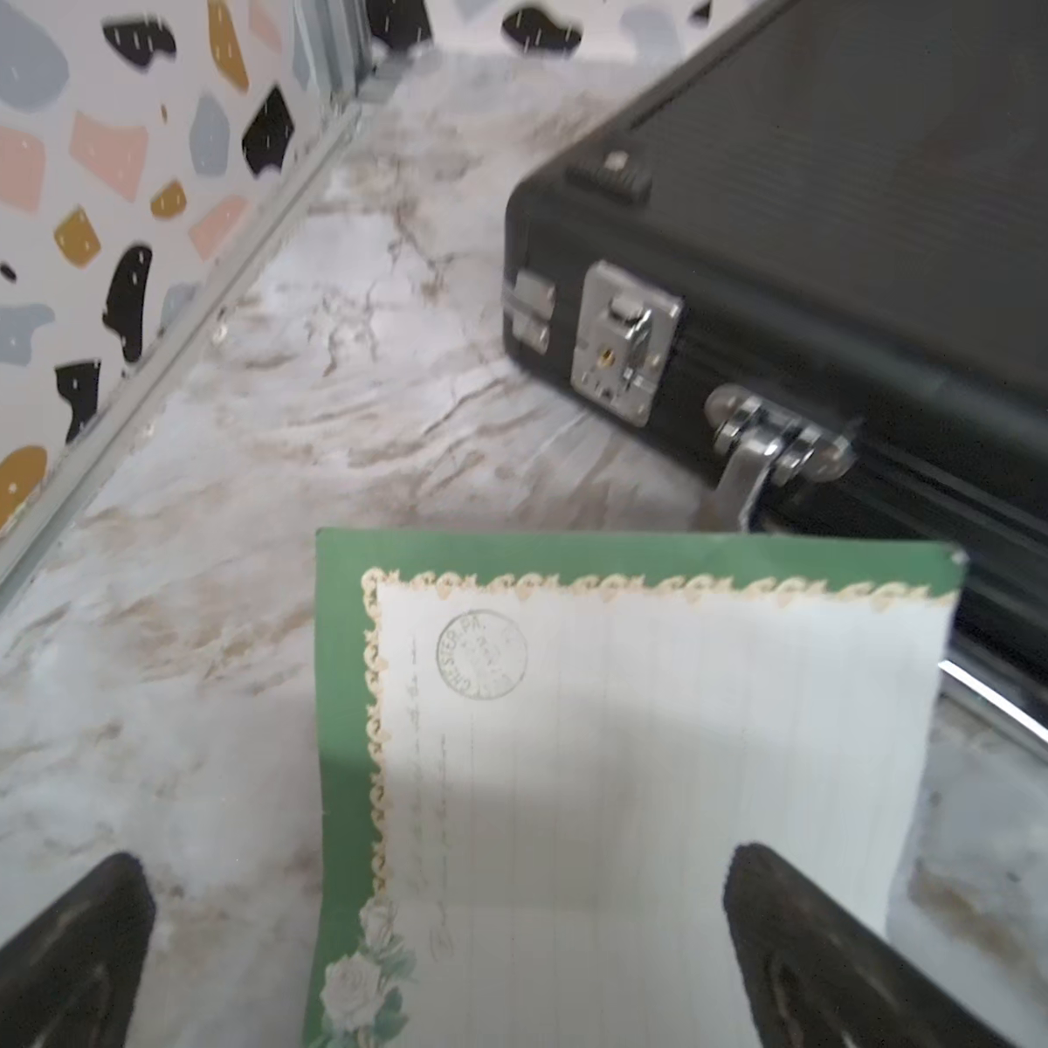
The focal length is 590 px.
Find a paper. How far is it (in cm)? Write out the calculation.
Position in the image: (597, 707)
Edge pixels: (323, 787), (914, 798)
Size in pixels = √((914 - 323)² + (798 - 787)²) = 591 px
Real size ≈ 11.4 cm
Distance from the camera = focal length × real size / size in pixels = 590 × 11.4 / 591 = 11.4 cm
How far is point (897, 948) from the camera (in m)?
0.12
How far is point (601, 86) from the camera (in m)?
0.32
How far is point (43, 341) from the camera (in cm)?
27.9
